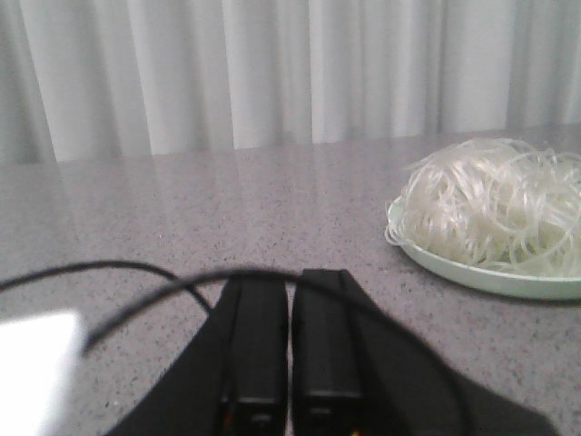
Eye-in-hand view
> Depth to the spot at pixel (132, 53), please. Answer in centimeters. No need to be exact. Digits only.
68
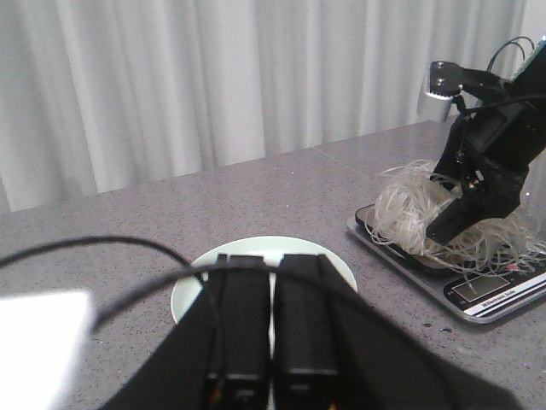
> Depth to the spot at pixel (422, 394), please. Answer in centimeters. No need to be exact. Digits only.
6
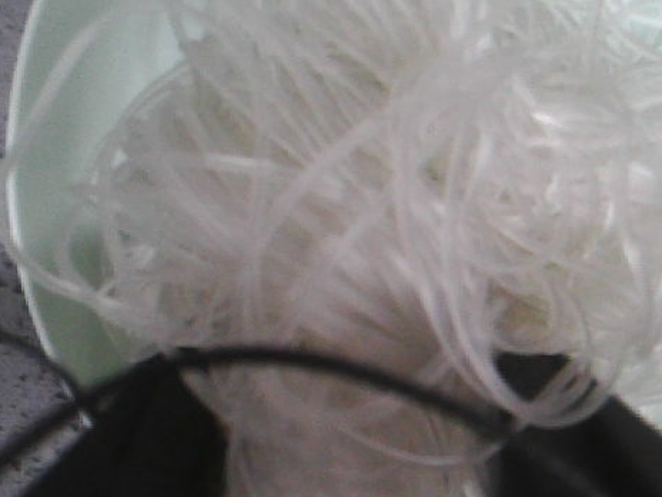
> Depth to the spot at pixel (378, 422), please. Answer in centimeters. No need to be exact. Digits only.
11
